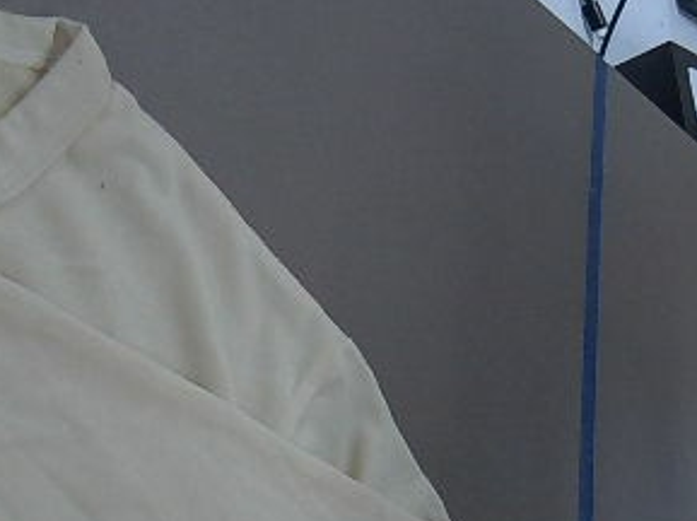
Prompt: Of the two, point (594, 514) and point (92, 454), which one is farther back?
Response: Point (594, 514)

Prompt: Say the depth of point (483, 387). Report lengths in mm.
Response: ~448mm

Prompt: Point (649, 194) farther than point (218, 461) by? Report lengths in mm.
Response: ~248mm

Prompt: How far is it from point (92, 454) over to point (649, 194)? Report lengths in mm.
Response: ~368mm

